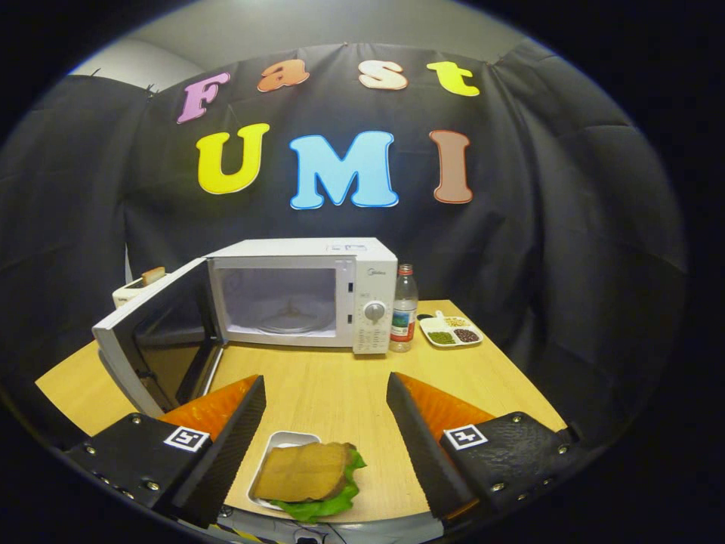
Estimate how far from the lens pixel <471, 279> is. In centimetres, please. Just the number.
84.0

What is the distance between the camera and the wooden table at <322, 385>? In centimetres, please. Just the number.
40.7

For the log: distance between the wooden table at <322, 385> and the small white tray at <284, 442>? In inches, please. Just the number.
6.3

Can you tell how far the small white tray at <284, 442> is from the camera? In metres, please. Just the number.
0.252

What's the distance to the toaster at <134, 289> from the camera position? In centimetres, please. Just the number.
43.4

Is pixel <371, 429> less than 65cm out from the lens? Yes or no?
Yes.

